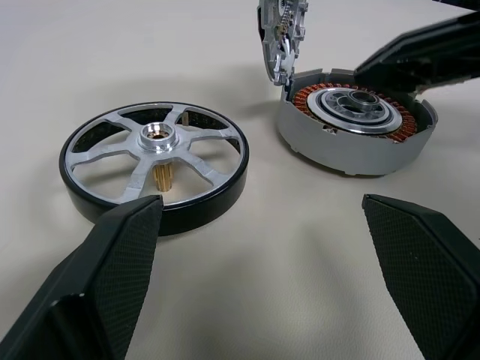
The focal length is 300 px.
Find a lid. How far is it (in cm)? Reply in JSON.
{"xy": [433, 55], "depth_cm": 15.2}
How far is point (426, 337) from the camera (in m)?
0.070
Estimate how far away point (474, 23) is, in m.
0.156
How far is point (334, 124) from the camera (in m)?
0.172
